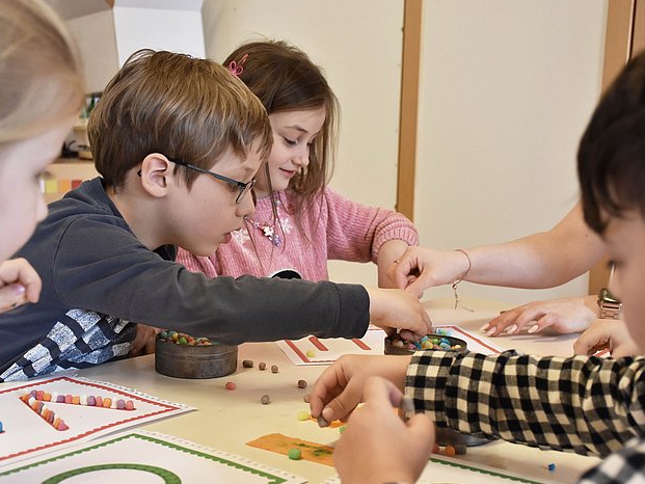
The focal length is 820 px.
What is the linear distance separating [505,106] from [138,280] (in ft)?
6.74

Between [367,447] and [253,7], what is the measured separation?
124 inches

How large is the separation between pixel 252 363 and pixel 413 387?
383mm

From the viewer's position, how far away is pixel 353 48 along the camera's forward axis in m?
3.30

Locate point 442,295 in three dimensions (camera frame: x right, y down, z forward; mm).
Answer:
(467, 207, 3179)

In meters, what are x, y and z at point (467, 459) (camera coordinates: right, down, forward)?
(0.16, 0.23, 0.88)

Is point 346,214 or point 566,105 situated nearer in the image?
point 346,214

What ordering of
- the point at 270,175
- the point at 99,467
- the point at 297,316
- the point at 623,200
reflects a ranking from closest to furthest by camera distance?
the point at 623,200, the point at 99,467, the point at 297,316, the point at 270,175

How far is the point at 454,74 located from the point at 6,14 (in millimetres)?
2583

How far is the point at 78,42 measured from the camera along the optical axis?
73 cm

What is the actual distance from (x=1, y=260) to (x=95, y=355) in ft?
1.92

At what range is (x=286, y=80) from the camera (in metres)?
1.80

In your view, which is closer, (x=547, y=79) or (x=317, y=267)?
(x=317, y=267)

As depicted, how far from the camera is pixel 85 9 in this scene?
314 centimetres

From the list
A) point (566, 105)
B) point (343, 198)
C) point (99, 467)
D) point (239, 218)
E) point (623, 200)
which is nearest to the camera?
point (623, 200)

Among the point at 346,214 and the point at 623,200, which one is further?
the point at 346,214

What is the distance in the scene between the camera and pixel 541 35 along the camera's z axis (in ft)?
9.14

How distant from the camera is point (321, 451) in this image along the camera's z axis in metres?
0.88

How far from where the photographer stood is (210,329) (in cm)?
113

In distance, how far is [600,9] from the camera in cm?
263

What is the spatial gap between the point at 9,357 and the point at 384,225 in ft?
3.76

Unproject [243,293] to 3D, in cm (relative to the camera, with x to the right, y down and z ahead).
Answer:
(-11, 7, 115)

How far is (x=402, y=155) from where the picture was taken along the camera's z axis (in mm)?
3239
